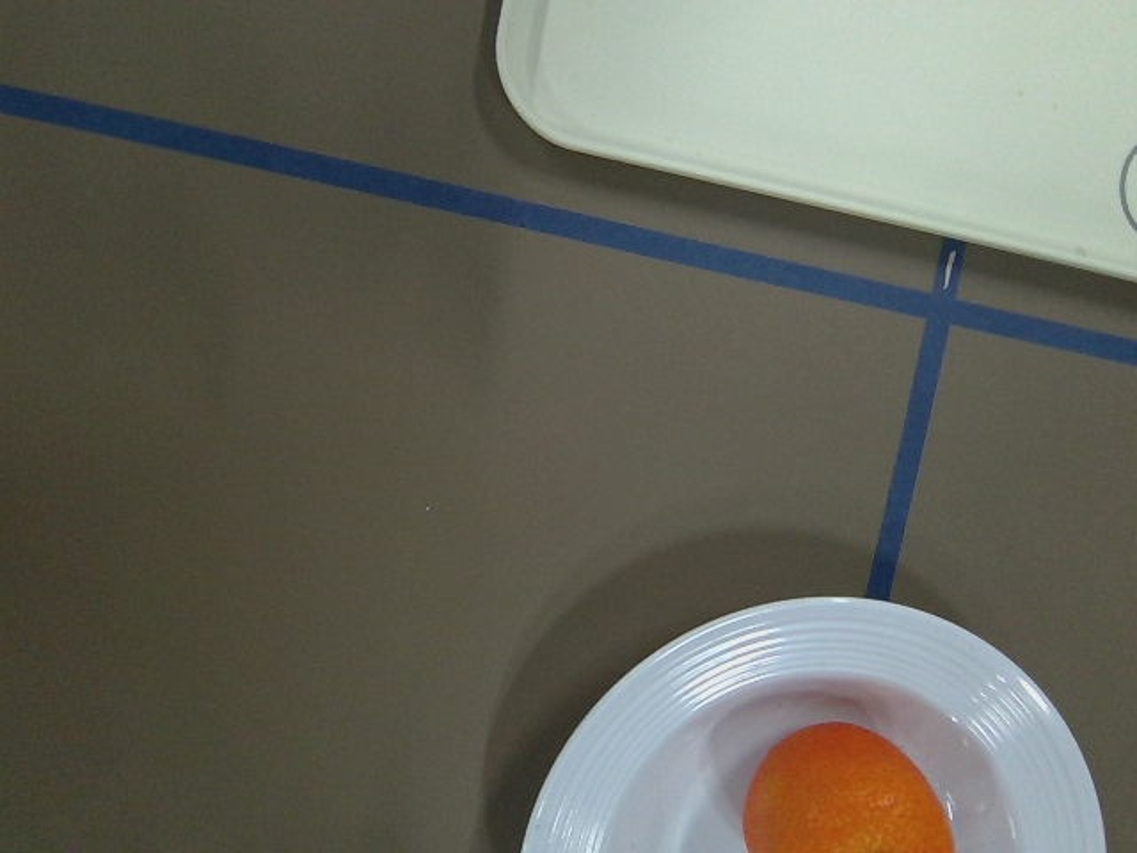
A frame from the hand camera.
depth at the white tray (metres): 0.325
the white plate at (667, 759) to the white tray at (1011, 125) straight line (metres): 0.280
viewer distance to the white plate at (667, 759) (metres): 0.305
